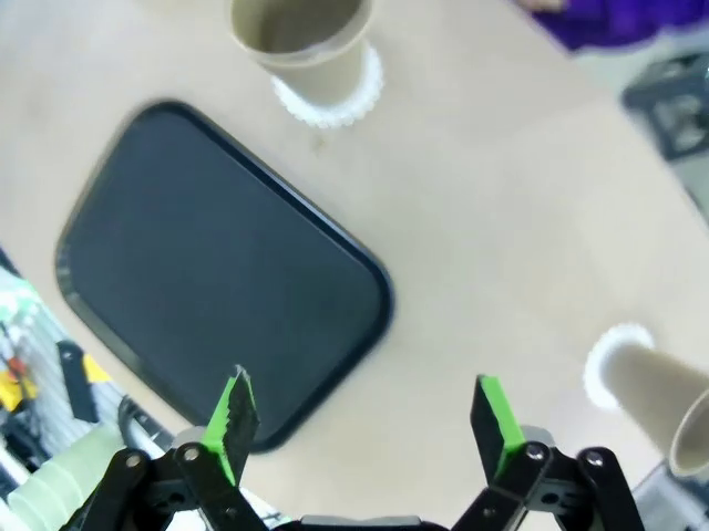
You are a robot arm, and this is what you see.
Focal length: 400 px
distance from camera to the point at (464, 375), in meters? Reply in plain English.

It's about 0.377 metres away.

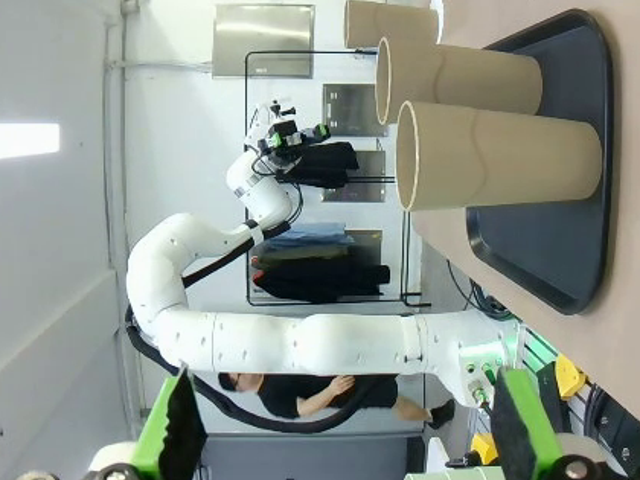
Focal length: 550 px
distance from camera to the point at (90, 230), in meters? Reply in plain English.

It's about 3.655 metres away.

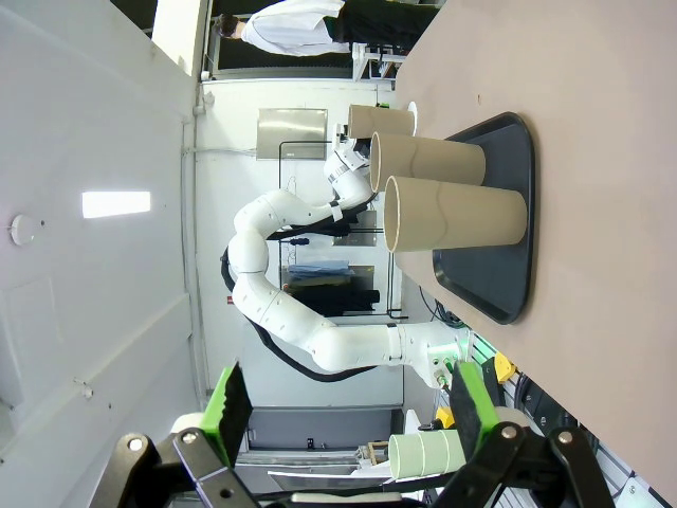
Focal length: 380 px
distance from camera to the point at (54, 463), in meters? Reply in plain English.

It's about 1.483 metres away.

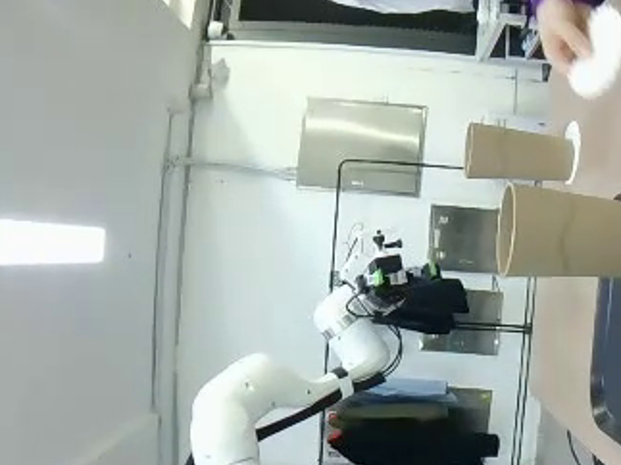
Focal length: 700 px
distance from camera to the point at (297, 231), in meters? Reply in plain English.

It's about 4.453 metres away.

